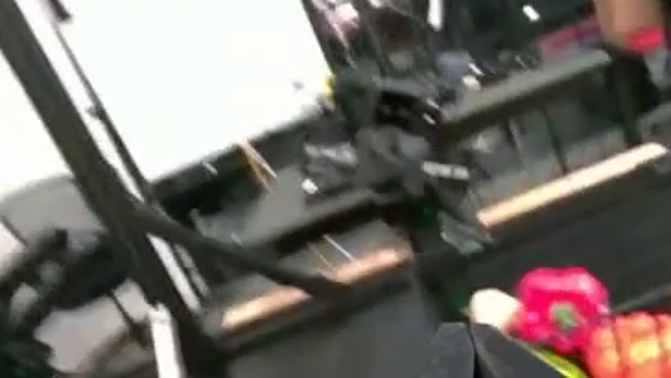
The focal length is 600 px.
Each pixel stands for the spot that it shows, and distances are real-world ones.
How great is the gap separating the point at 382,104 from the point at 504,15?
3.197ft

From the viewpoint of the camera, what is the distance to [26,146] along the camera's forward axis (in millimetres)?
3393

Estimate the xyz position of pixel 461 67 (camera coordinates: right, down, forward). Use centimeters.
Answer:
(30.5, -28.9, 143.7)

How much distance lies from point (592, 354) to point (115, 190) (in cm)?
60.2

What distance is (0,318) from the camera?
87.8 cm

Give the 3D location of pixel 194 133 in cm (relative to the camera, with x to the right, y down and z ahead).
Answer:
(-76.6, -29.7, 352.4)

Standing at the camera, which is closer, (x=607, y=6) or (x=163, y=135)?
(x=607, y=6)

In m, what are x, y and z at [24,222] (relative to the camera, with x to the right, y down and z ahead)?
(-1.573, 0.183, 3.306)

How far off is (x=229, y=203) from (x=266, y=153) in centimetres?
39.0

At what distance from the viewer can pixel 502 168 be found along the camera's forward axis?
3570 millimetres

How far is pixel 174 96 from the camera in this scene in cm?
348.3

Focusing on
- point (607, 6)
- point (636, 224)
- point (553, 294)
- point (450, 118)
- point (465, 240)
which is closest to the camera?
point (553, 294)

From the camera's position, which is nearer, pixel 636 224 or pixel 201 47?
pixel 636 224

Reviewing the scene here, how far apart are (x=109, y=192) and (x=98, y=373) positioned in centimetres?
33.8

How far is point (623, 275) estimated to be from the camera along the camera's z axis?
609 mm

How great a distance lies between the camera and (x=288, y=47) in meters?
3.396

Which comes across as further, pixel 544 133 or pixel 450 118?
pixel 544 133

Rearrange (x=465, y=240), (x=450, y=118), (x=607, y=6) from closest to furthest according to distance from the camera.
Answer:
(x=465, y=240) < (x=450, y=118) < (x=607, y=6)

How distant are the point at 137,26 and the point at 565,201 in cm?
307.0

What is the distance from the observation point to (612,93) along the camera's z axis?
8.815 ft

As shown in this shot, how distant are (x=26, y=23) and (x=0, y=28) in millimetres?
26

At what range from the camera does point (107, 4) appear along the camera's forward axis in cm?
344.0

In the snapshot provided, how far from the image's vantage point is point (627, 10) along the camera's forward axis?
7.731ft
